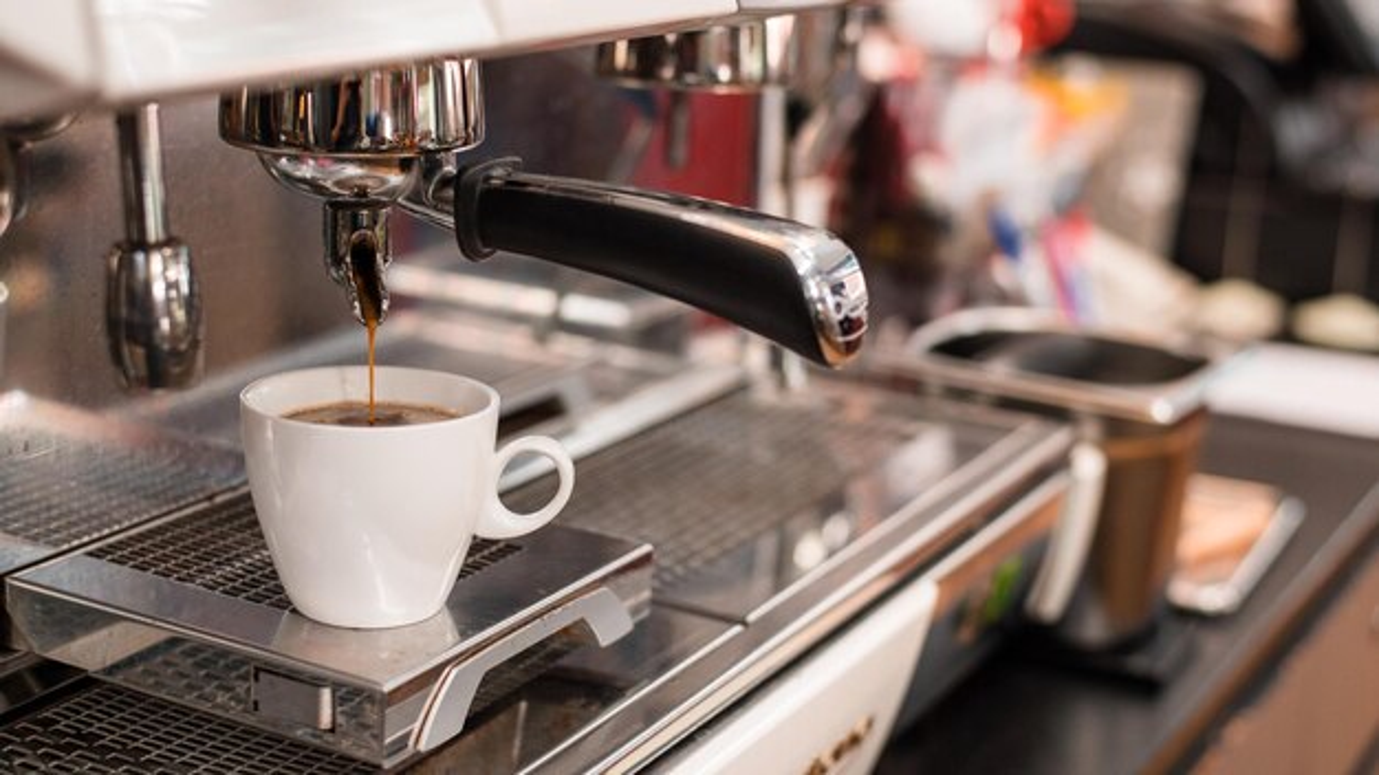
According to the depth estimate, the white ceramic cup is 74.3cm from the camera.
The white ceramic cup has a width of 6.7cm.
